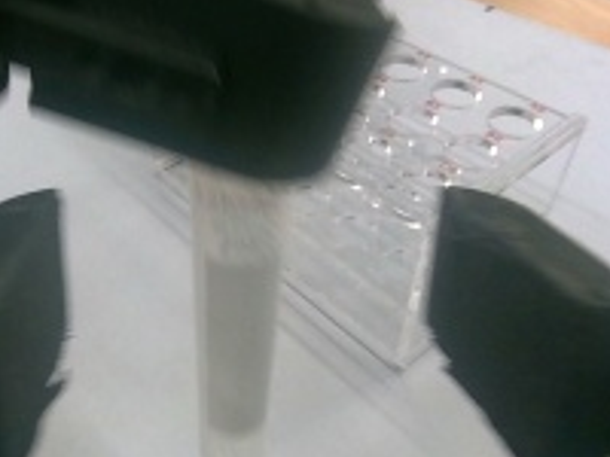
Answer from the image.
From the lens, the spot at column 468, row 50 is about 16 in away.
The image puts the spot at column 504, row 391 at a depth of 4 in.
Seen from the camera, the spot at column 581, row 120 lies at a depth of 9 in.
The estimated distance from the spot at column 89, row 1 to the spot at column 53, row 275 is 2 in.
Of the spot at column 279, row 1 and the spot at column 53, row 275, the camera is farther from the spot at column 53, row 275.
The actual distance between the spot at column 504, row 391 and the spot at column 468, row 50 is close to 13 in.
